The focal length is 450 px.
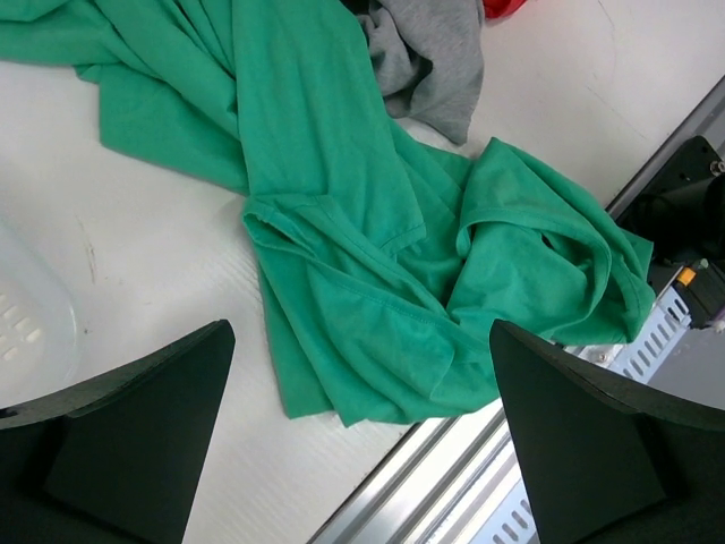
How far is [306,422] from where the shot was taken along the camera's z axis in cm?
30.4

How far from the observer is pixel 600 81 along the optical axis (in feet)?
1.299

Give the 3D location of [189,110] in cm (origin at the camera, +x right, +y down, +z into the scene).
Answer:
(-11.4, -11.0, 28.7)

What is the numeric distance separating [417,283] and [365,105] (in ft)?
0.389

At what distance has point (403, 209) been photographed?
0.294 meters

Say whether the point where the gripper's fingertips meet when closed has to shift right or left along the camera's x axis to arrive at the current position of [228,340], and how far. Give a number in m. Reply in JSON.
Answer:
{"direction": "left", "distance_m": 0.044}

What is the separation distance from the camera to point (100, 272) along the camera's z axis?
28.1 centimetres

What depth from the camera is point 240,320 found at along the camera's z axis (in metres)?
0.299

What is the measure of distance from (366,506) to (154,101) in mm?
307

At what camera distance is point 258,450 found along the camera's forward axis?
29.4cm

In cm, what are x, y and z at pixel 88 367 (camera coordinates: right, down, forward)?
(-17.2, 5.5, 27.4)

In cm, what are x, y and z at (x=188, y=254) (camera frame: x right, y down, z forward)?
(-11.8, -1.6, 29.5)

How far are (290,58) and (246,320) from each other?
0.551 ft

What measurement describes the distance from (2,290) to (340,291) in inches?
7.95

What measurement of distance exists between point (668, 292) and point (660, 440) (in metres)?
0.399

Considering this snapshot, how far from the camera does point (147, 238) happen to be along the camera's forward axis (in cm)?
28.9

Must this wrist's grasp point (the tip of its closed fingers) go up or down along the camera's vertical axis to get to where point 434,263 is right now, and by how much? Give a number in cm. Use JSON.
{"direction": "up", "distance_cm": 2.8}

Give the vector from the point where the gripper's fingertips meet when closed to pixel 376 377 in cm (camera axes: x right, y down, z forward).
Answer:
(0.9, 4.6, 13.3)

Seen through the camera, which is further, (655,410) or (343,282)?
(343,282)

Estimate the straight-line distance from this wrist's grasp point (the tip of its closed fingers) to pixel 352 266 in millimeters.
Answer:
144

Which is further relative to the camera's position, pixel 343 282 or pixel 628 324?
pixel 628 324

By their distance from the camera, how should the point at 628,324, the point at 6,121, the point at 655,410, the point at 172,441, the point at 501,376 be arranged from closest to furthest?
the point at 655,410 → the point at 172,441 → the point at 501,376 → the point at 6,121 → the point at 628,324

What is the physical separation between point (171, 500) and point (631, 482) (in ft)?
0.318

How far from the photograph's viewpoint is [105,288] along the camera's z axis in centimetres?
28.1

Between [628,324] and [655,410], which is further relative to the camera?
[628,324]

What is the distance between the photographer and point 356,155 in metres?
0.282

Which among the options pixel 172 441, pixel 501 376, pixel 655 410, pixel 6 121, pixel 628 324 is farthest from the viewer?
pixel 628 324
